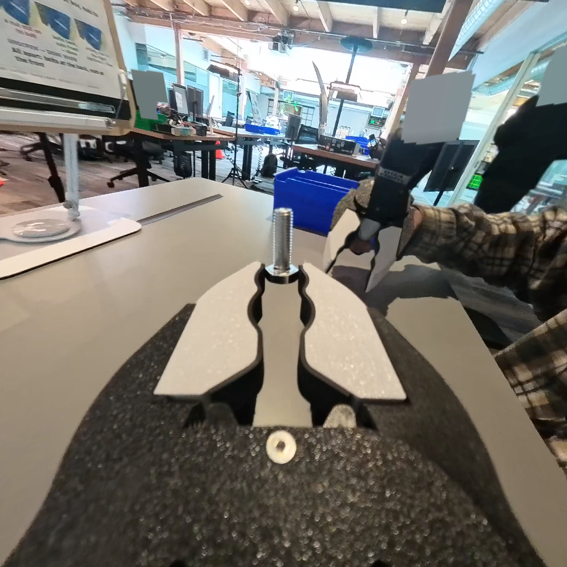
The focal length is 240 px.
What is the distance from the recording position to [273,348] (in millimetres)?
252

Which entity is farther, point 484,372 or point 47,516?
point 484,372

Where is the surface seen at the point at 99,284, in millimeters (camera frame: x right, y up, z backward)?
(-223, -2, -288)

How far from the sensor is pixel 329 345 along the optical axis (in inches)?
3.05

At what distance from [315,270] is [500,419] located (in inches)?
10.19

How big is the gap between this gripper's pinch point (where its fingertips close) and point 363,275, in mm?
322

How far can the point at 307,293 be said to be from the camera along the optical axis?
101 mm

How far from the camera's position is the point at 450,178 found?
1559 mm

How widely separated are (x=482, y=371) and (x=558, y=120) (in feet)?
4.203

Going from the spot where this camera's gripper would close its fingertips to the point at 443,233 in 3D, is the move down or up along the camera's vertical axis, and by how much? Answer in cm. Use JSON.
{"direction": "up", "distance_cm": 6.8}

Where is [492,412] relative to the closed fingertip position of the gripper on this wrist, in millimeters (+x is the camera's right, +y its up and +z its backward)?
(205, -136, -89)

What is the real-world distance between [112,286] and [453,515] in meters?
0.346

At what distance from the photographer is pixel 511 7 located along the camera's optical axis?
387.2cm

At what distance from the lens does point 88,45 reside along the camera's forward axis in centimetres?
31.7

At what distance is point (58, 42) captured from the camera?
28.7cm

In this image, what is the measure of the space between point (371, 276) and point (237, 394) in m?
0.258

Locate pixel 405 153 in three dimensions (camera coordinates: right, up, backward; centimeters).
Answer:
(12.7, 13.5, -24.8)

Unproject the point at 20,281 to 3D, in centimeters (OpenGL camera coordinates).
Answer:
(-29.8, 0.2, -26.9)

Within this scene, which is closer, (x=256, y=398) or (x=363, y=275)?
(x=256, y=398)

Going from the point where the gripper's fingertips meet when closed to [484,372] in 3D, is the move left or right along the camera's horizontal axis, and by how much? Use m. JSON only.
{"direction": "right", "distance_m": 0.233}

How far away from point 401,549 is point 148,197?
0.681 metres

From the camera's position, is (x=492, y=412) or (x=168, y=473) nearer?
(x=168, y=473)

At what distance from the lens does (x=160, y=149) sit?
2.738 meters

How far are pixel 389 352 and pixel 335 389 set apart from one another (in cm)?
2.3

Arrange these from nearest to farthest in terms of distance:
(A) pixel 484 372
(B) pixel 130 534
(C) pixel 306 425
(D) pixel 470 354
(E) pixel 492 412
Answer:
(B) pixel 130 534, (C) pixel 306 425, (E) pixel 492 412, (A) pixel 484 372, (D) pixel 470 354

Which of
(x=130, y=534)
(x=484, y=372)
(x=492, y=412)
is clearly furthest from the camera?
(x=484, y=372)

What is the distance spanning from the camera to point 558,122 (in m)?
0.925
